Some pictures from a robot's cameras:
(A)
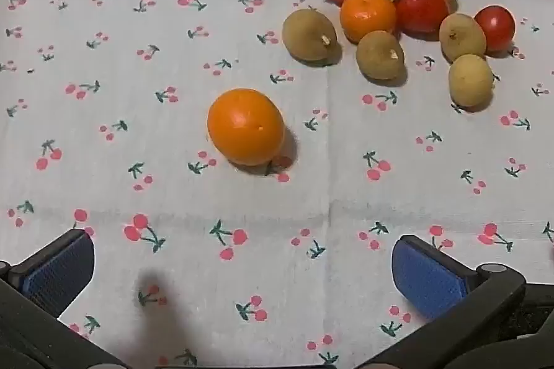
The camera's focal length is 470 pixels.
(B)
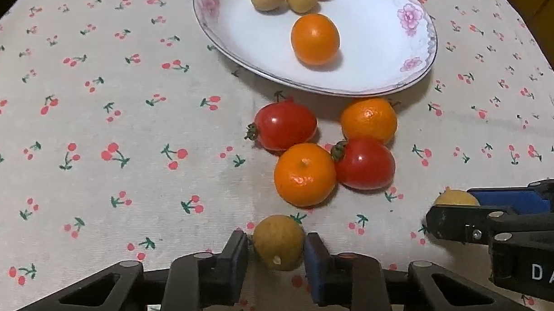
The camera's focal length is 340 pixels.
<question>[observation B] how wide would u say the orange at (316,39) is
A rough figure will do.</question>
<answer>3 cm wide.</answer>
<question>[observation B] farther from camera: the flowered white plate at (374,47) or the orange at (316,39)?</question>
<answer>That would be the flowered white plate.</answer>
